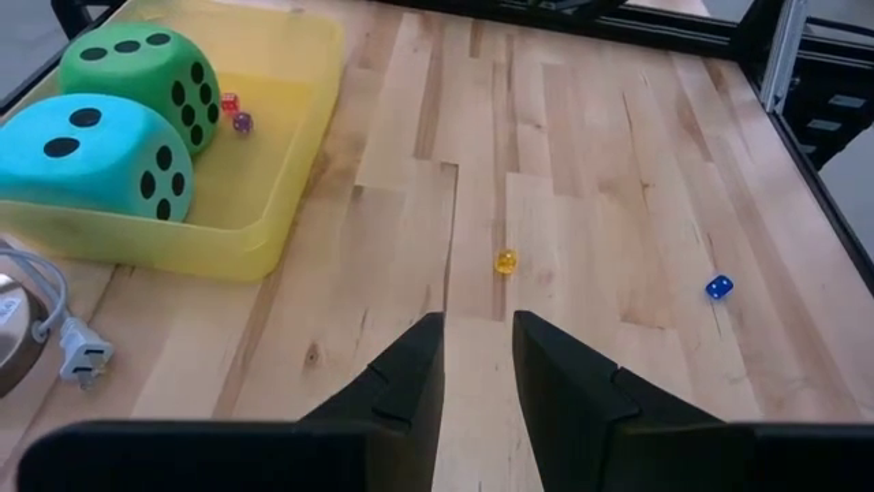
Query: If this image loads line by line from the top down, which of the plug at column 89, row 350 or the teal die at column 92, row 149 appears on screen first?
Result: the teal die
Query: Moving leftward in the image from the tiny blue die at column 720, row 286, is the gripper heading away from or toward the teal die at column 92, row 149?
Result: toward
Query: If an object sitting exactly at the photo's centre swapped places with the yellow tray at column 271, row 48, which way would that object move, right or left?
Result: left
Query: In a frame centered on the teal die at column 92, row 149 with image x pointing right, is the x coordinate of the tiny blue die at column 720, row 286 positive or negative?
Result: positive
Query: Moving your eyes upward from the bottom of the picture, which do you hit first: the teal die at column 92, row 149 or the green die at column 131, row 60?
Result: the teal die
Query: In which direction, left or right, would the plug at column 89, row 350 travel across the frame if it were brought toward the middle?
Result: right
